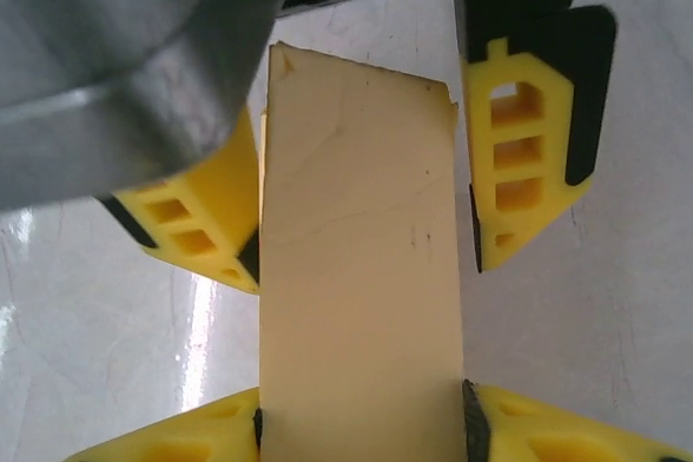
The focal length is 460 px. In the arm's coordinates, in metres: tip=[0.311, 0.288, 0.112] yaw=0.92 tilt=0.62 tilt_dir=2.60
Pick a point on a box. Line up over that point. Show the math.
Box: at (358, 284)
Spot straight below the gripper: (370, 414)
Gap right in the picture: about -0.001 m
Gap up in the picture: about 0.026 m
Picture right, in the arm's axes = (cos(yaw), sin(yaw)) = (cos(0.92), sin(0.92)) = (0.606, 0.796)
Picture up, in the arm's axes = (-sin(yaw), cos(yaw)) = (-0.796, 0.606)
Move = gap right * picture right + gap up * picture up = -0.001 * (0.606, 0.796) + 0.026 * (-0.796, 0.606) = (-0.021, 0.015) m
New position = tip + move = (0.311, 0.288) + (-0.021, 0.015) = (0.290, 0.303) m
Length of the move = sqrt((-0.021)^2 + 0.015^2) = 0.026 m
Lined up before the move (within 0.02 m)? 0.026 >= 0.02, so no
